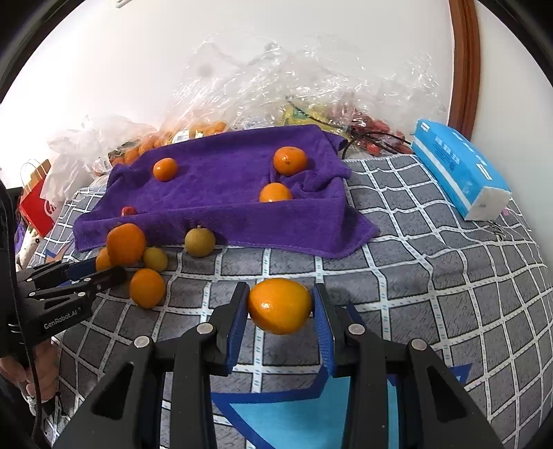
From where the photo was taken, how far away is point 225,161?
313 mm

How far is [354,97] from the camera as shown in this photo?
0.935 feet

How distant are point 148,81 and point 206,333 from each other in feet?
1.88

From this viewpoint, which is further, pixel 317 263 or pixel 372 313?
pixel 317 263

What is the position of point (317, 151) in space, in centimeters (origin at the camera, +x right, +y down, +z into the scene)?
(4.9, -11.1, 26.5)

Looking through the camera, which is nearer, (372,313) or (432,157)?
(372,313)

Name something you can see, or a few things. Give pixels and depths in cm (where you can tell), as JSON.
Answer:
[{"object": "red paper bag", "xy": [36, 204]}, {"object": "blue tissue pack", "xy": [458, 169], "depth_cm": 17.6}, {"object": "loose fruit", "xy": [147, 287], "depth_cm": 14.3}]

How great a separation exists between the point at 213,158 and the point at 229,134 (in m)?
0.05

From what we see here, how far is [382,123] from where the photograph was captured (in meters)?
0.31

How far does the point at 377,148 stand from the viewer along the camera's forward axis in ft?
0.96

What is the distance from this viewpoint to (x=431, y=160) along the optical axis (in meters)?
0.23

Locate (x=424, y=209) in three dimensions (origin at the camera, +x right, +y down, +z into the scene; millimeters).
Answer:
(159, -29, 195)

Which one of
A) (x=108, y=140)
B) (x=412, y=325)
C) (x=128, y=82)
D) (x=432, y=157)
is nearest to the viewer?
(x=412, y=325)

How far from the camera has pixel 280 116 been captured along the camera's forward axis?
0.33 metres

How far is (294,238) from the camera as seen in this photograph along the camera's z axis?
0.18 metres

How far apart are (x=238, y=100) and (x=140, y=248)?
33.4cm

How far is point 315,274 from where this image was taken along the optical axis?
0.16m

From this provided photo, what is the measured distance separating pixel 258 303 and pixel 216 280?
0.08m
